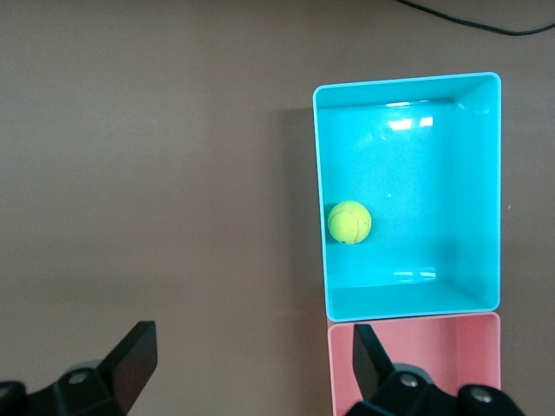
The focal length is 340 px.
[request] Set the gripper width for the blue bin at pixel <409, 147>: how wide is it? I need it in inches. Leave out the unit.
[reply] 9.6
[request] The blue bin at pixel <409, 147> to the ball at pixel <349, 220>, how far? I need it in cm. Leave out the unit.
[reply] 16.0
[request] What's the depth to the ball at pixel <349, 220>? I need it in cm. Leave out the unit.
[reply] 47.2
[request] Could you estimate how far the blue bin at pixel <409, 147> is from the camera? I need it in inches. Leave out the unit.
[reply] 20.5
